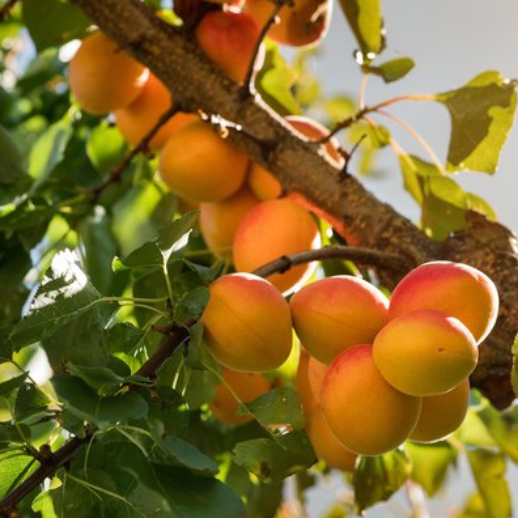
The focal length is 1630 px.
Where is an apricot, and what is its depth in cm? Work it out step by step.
Position in the image: (365, 404)
Endpoints: (335, 359), (394, 448)
Span in pixels = √((394 - 335)² + (448 - 359)²) = 107 px
Real span ≈ 4.4 cm
Distance = focal length × real span / span in pixels = 1630 × 4.4 / 107 = 67.0 cm
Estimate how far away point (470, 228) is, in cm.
85.2
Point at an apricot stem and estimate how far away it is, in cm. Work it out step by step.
Position in the image: (330, 255)
Endpoints: (251, 272), (400, 257)
Span in pixels = √((400 - 251)² + (272 - 257)²) = 150 px
Real span ≈ 7.1 cm
Distance = focal length × real span / span in pixels = 1630 × 7.1 / 150 = 77.2 cm
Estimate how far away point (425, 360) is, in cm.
64.2
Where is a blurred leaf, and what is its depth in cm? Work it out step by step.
Position in the image: (479, 120)
Endpoints: (467, 169), (493, 71)
Span in pixels = √((493 - 467)² + (169 - 71)²) = 101 px
Real span ≈ 5.5 cm
Distance = focal length × real span / span in pixels = 1630 × 5.5 / 101 = 88.8 cm
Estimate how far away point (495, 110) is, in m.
0.879
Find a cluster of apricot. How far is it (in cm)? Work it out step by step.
Position in the image: (356, 353)
Endpoints: (209, 348), (476, 353)
Span in pixels = √((476 - 209)² + (353 - 348)²) = 267 px
Real span ≈ 11.1 cm
Distance = focal length × real span / span in pixels = 1630 × 11.1 / 267 = 67.8 cm
